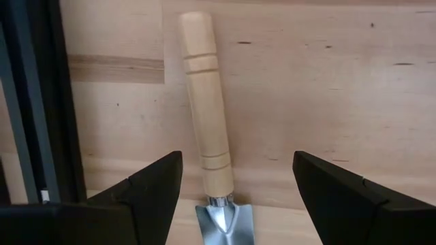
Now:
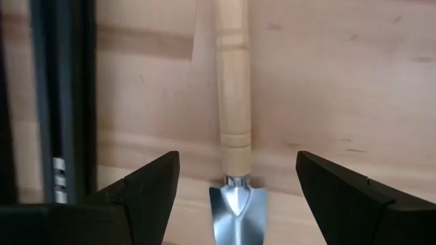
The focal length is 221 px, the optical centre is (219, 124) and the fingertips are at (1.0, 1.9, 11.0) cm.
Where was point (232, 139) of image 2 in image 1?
[211, 160]
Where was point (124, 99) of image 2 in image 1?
[103, 126]
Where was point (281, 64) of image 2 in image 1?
[254, 80]
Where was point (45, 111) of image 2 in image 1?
[23, 138]
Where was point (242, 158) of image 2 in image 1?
[224, 178]
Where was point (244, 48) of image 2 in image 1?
[213, 70]
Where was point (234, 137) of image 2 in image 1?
[213, 159]
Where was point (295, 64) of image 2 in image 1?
[269, 80]
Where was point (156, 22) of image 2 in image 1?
[125, 49]
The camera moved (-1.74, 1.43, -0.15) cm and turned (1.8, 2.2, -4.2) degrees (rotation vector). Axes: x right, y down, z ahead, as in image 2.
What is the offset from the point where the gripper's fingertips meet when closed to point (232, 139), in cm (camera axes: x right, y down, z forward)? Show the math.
In image 1: (211, 160)
Lens distortion: small
Without the rotation = (211, 160) rotated by (-1.8, -2.2, 4.2) degrees = (200, 166)
Disparity in x = 200 − 232 = -32 px
Pixels from centre = 200 − 219 = -19 px
Depth = (focal length × move right − pixels from centre × move ahead) / disparity = (221 × (-1.74) − (-19) × (-0.15)) / (-32) = (-384.54 − 2.85) / (-32) = -387.39 / (-32) = 12.1 cm
Right of the camera = (x − centre x) × depth / focal length = (232 − 219) × 12.1 / 221 = 0.7 cm
Down from the camera = (y − centre y) × depth / focal length = (139 − 124) × 12.1 / 221 = 0.8 cm
Offset = (right, down, depth) − fingertips = (0.7, 0.8, 12.1) − (1.0, 1.9, 11.0) = (-0.3, -1.1, 1.1) cm
Would the fingertips close on that exact spot? maybe
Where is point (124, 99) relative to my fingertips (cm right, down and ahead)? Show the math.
In image 1: (103, 126)
Lens distortion: small
Without the rotation = (103, 126) rotated by (-1.8, -2.2, 4.2) degrees = (92, 124)
Disparity in x = 92 − 124 = -32 px
Pixels from centre = 92 − 219 = -127 px
Depth = (focal length × move right − pixels from centre × move ahead) / disparity = (221 × (-1.74) − (-127) × (-0.15)) / (-32) = (-384.54 − 19.05) / (-32) = -403.59 / (-32) = 12.6 cm
Right of the camera = (x − centre x) × depth / focal length = (124 − 219) × 12.6 / 221 = -5.4 cm
Down from the camera = (y − centre y) × depth / focal length = (99 − 124) × 12.6 / 221 = -1.4 cm
Offset = (right, down, depth) − fingertips = (-5.4, -1.4, 12.6) − (1.0, 1.9, 11.0) = (-6.4, -3.3, 1.6) cm
Would the fingertips close on that exact spot? no
